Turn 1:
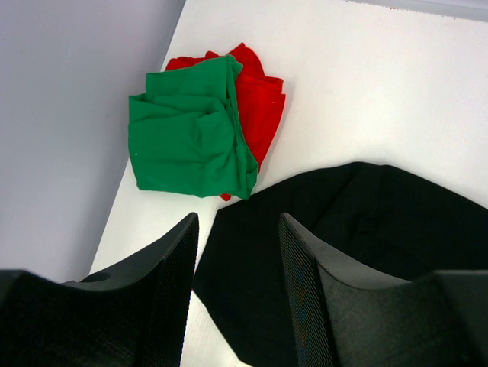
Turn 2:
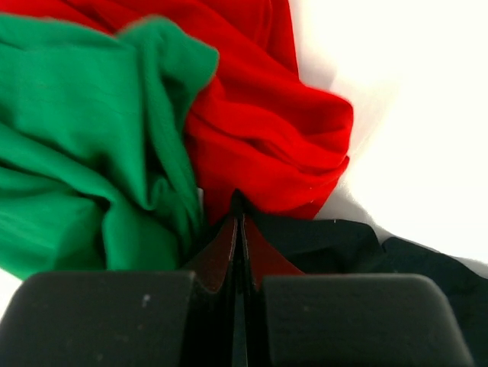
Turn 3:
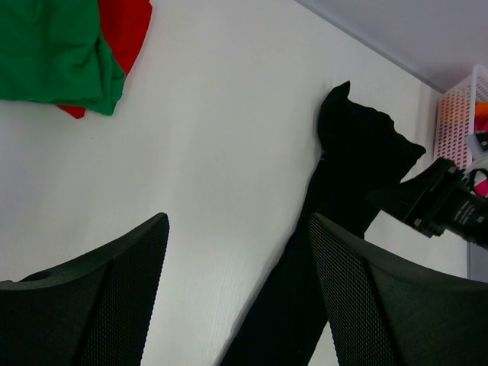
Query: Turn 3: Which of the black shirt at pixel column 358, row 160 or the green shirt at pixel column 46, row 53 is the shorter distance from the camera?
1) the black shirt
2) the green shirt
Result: 2)
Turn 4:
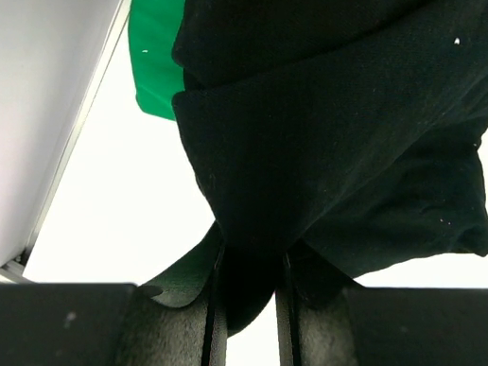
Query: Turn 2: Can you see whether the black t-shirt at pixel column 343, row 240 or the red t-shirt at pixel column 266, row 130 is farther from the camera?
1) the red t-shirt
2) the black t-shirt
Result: 2)
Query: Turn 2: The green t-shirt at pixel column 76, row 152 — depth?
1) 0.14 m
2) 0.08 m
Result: 1)
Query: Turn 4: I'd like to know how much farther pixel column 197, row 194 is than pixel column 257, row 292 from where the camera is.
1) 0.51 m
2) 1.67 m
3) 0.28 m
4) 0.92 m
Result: 3)
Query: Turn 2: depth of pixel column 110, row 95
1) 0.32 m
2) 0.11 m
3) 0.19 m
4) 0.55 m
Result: 2)
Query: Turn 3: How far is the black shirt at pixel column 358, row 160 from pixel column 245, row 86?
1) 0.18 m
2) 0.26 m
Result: 2)
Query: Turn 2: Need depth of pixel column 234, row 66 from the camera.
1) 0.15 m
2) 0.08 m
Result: 1)
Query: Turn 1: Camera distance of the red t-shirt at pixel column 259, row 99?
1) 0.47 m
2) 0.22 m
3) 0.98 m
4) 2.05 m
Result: 1)
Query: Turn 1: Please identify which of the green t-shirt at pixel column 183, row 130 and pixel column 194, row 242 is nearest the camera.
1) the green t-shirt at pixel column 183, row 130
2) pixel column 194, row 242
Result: 2)
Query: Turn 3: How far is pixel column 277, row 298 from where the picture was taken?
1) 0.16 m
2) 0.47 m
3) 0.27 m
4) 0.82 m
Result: 2)
